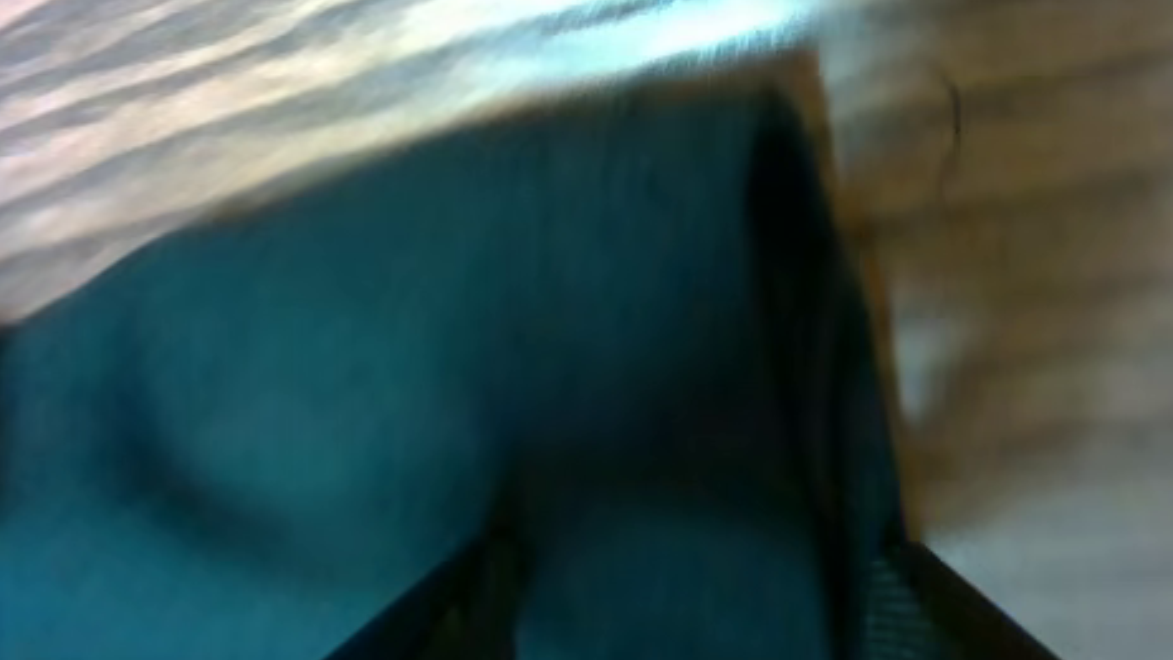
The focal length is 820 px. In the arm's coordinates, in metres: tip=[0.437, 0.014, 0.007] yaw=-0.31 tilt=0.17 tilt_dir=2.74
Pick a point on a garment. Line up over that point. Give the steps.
Garment: pixel (491, 375)
Spot straight below the gripper: (695, 556)
Offset right in the picture ≈ -0.025 m
Offset up in the picture ≈ 0.021 m
Picture right, in the arm's axes = (cos(yaw), sin(yaw)) = (cos(-0.31), sin(-0.31)) = (0.952, -0.305)
Picture up, in the arm's axes = (-sin(yaw), cos(yaw)) = (0.305, 0.952)
Move = offset right × picture right + offset up × picture up = -0.025 × (0.952, -0.305) + 0.021 × (0.305, 0.952) = (-0.017, 0.028) m
Goal = tip + move = (0.437, 0.014) + (-0.017, 0.028) = (0.420, 0.042) m
Length of the move = √((-0.017)² + 0.028²) = 0.033 m
Lined up before the move (within 0.02 m)? 0.033 ≥ 0.02, so no
